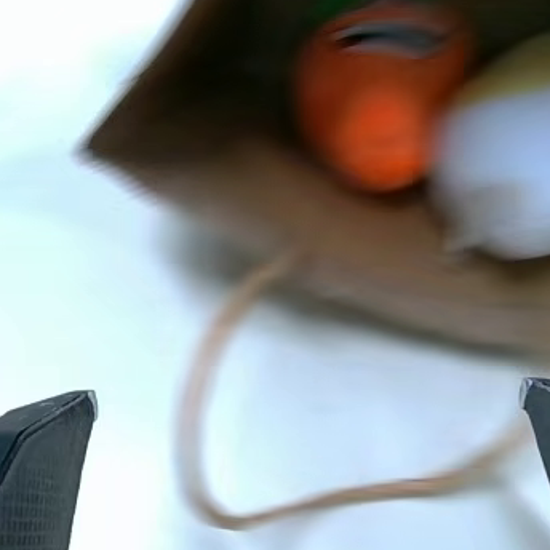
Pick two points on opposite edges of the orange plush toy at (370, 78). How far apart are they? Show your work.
Actual span ≈ 5.1 cm
Opposite edges: (301, 54), (446, 105)
Span in the image = sqrt((446 - 301)^2 + (105 - 54)^2) = 154 px
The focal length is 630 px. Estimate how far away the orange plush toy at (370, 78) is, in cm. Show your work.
Distance from the camera = focal length * actual span / span in the image = 630 * 5.1 / 154 = 20.9 cm
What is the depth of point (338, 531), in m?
0.165
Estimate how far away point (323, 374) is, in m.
0.194
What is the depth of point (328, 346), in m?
0.201
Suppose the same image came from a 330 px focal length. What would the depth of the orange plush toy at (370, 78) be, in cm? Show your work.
Distance from the camera = focal length * actual span / span in the image = 330 * 5.1 / 154 = 10.9 cm
